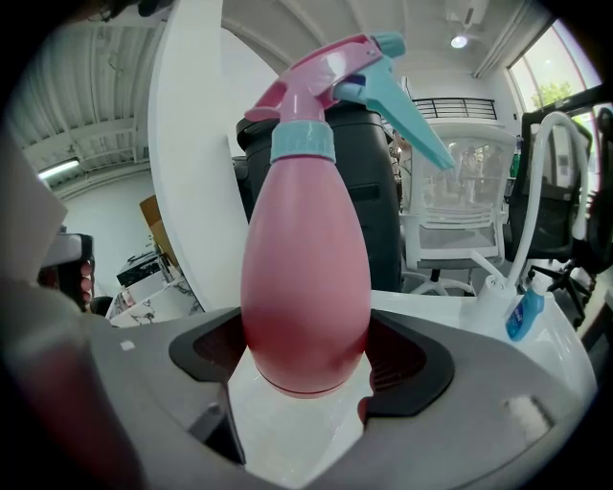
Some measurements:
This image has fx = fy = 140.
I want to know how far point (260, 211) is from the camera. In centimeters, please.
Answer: 5.7 cm
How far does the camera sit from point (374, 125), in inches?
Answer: 13.8 in
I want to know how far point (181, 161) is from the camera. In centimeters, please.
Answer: 29.3 cm
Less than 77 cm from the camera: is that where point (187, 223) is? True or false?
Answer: true
